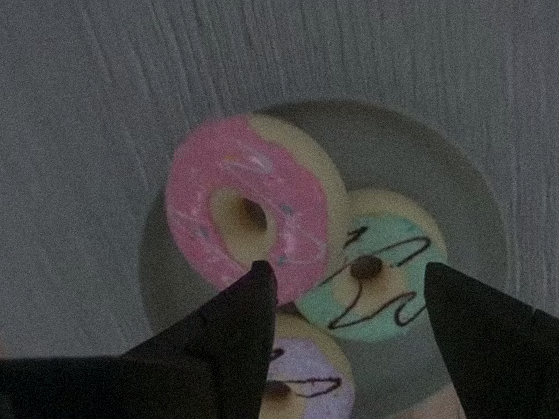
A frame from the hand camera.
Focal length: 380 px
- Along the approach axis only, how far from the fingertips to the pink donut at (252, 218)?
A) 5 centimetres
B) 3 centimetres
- A) 5 centimetres
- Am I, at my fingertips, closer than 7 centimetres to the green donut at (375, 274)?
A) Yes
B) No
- B) No
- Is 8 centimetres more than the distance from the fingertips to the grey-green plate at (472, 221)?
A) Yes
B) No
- B) No
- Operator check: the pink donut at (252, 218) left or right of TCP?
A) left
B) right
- A) left
